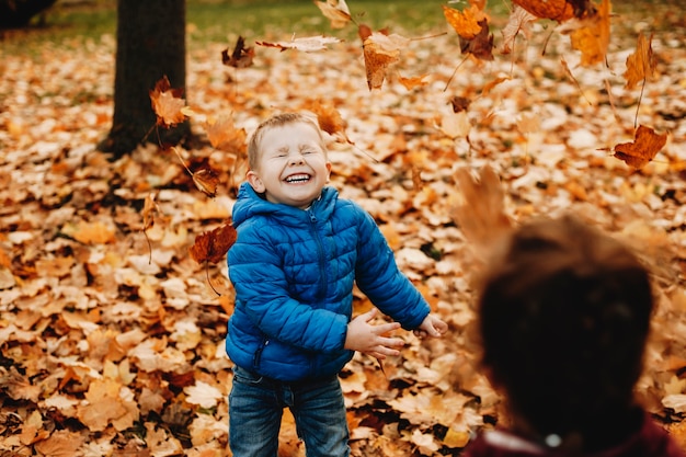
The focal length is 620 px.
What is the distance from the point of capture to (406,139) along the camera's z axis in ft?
15.5

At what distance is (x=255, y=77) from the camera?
712 cm

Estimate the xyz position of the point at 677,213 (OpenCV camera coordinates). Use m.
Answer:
(1.91, -0.09, 3.54)

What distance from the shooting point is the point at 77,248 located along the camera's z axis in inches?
129

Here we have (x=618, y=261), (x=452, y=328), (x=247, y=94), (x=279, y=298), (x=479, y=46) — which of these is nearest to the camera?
(x=618, y=261)

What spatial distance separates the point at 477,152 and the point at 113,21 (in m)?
12.3

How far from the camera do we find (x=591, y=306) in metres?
0.92

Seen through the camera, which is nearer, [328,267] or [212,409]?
[328,267]

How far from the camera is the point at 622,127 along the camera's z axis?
15.8 feet

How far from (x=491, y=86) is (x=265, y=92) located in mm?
4333

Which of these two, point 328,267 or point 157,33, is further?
point 157,33

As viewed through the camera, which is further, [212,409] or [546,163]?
[546,163]

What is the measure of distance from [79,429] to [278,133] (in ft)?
4.38

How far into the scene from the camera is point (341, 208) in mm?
1804

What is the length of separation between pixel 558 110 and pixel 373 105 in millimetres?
1613

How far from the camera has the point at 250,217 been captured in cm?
176

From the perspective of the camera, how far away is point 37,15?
49.7 ft

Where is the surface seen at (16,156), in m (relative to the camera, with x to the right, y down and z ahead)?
(-2.29, -0.51, 4.36)

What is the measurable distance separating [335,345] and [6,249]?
2376mm

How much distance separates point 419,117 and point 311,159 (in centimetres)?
363

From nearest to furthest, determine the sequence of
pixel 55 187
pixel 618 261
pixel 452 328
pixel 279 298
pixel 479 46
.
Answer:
pixel 618 261 < pixel 279 298 < pixel 479 46 < pixel 452 328 < pixel 55 187

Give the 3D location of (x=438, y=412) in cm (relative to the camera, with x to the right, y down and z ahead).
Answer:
(36, 69, 232)

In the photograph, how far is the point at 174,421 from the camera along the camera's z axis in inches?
90.4
